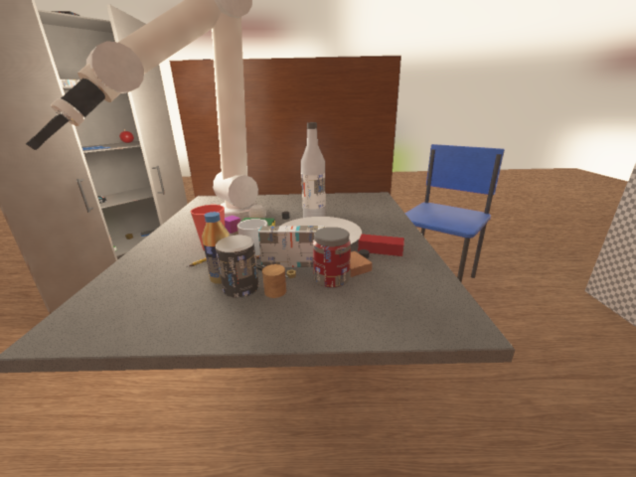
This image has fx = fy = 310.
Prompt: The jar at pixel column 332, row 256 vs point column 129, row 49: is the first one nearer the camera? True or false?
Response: True.

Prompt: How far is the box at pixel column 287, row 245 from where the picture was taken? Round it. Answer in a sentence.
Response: Its depth is about 71 cm.

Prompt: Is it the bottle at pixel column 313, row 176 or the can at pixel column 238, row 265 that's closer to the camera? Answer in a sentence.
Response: The can is nearer the lens.

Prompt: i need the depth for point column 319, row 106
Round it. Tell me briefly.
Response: Roughly 117 cm from the viewpoint.

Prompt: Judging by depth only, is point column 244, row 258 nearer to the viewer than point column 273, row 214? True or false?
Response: True.

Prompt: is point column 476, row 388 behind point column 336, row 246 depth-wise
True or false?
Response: True.

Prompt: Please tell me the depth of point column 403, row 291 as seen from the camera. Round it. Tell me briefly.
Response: Maybe 63 cm.

